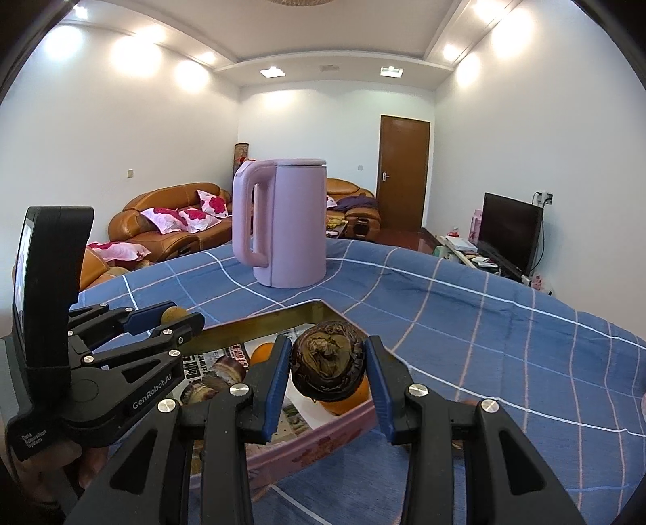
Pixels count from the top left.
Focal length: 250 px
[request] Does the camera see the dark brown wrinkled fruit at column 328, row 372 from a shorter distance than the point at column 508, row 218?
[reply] yes
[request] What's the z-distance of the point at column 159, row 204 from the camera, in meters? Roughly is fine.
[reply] Depth: 2.10 meters.
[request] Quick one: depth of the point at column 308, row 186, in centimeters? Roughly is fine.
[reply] It's roughly 36 centimeters from the lens.
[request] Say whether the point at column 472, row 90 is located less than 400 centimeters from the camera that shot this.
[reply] yes
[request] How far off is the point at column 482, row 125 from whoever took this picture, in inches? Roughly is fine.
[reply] Estimated at 72 inches.
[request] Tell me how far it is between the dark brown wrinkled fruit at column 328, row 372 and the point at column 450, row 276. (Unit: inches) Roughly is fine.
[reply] Roughly 13 inches.
